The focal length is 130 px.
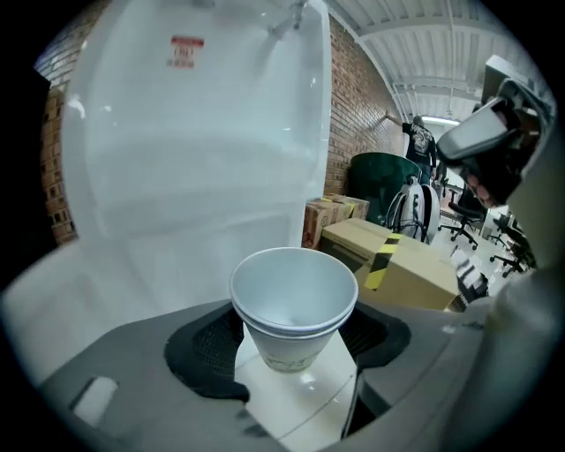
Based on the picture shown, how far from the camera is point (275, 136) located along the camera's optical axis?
0.446 feet

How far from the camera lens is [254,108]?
0.11 meters

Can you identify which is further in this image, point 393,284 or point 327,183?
point 327,183

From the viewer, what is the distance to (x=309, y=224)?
534 millimetres

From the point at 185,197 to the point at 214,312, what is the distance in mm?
99

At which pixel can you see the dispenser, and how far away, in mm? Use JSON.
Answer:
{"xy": [194, 151], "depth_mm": 95}

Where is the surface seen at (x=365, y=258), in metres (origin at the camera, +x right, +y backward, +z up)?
(0.273, -0.398, -0.104)

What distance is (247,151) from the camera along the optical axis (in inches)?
4.95

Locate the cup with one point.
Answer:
[294, 305]

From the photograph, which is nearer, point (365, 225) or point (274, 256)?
point (274, 256)

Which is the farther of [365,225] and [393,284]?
[365,225]

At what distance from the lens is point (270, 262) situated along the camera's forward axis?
0.10 m

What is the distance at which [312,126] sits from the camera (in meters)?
0.15

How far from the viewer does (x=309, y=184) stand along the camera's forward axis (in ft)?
0.58

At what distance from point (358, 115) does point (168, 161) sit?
1.76m

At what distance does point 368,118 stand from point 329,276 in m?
2.03

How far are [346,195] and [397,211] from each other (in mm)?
742

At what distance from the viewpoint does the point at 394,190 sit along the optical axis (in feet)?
3.04

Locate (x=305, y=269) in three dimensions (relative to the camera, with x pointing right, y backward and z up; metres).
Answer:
(0.017, -0.103, -0.034)
